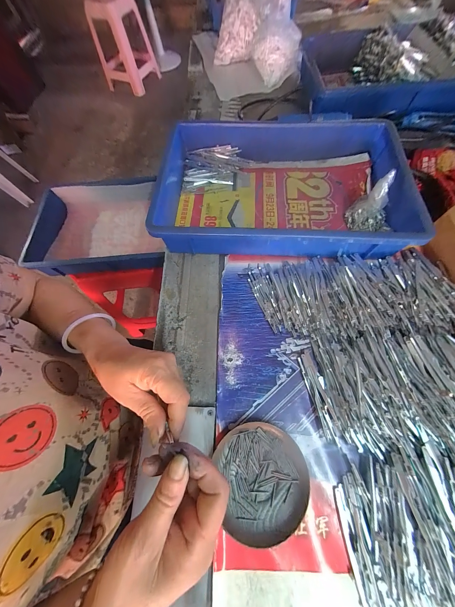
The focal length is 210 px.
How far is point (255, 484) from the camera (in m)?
0.247
